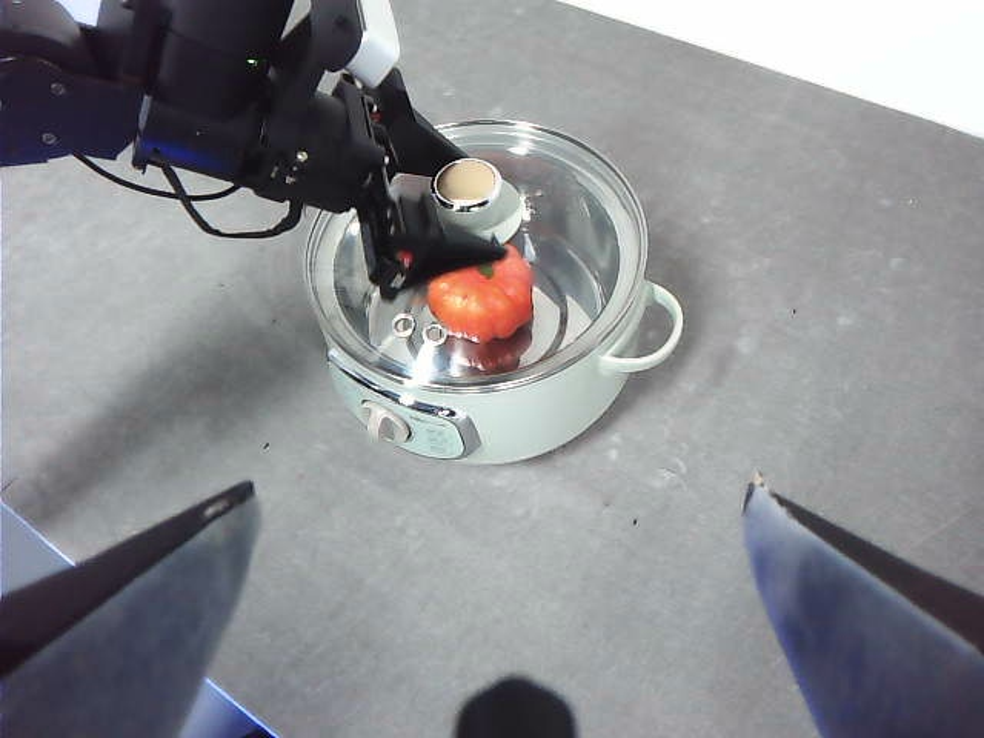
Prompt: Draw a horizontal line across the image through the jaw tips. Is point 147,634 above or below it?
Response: Below

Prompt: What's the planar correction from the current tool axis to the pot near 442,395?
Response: Left 40mm, down 109mm

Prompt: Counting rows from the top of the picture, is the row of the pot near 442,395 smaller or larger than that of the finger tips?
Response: Smaller

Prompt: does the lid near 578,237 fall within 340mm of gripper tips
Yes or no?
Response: No

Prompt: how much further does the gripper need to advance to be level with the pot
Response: 299mm

